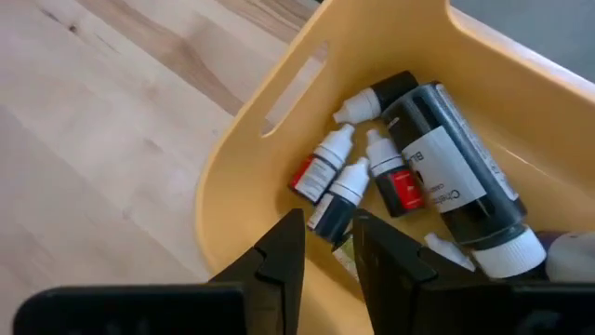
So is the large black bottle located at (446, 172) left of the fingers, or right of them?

From what I can see, right.

